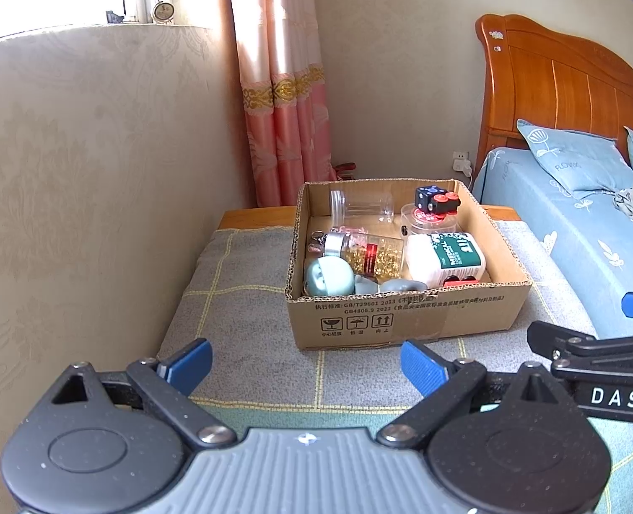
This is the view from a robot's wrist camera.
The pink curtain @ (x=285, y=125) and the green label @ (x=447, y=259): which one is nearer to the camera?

The green label is nearer.

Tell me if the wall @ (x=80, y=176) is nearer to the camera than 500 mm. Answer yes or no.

yes

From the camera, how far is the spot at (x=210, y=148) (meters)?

I'd say 0.517 m.

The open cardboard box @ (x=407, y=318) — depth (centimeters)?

Maybe 27.7 cm.

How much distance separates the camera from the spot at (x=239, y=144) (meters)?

Around 0.683 m.

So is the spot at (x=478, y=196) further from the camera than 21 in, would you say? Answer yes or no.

yes

